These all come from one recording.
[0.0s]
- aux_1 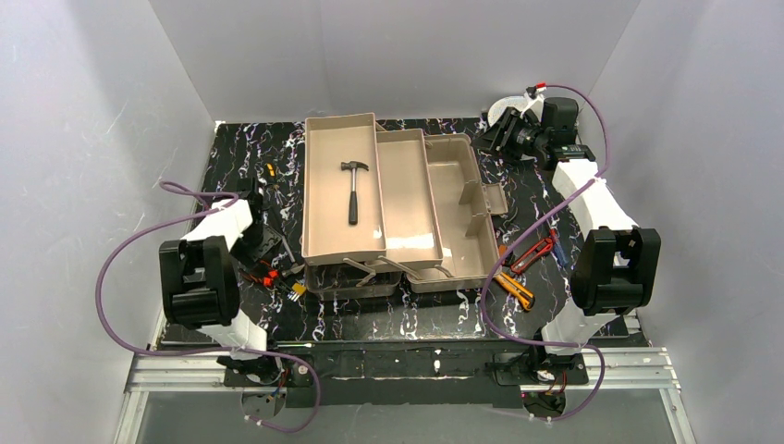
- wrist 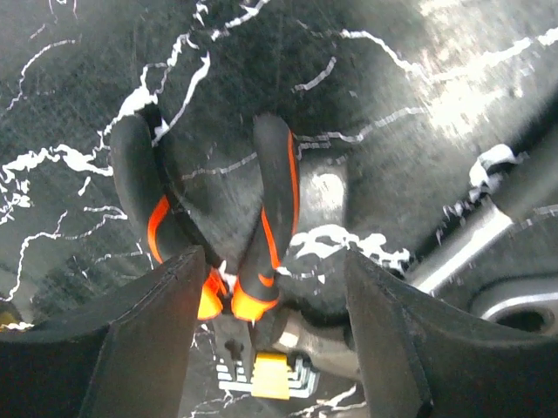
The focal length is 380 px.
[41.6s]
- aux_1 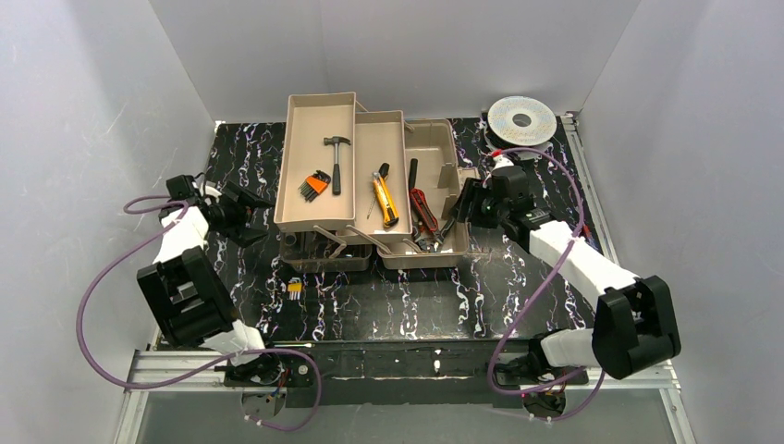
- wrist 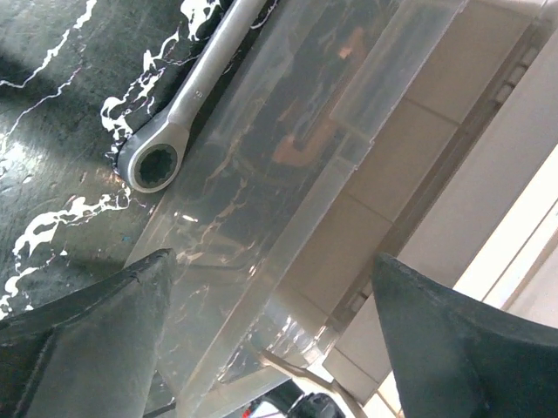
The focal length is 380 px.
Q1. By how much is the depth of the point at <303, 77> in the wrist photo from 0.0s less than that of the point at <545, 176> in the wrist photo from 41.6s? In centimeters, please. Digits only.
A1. 14.0

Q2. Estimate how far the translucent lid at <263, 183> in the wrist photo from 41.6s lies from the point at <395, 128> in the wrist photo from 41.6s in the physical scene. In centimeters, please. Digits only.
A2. 22.5

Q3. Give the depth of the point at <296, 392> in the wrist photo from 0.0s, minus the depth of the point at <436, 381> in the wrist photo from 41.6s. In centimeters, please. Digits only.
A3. 13.7

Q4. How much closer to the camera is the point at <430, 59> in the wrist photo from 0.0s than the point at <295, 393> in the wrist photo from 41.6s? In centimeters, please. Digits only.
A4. 55.9

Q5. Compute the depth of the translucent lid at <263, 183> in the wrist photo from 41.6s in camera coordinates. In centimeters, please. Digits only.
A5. 20.2

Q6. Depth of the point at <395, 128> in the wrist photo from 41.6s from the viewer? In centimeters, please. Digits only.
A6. 37.8

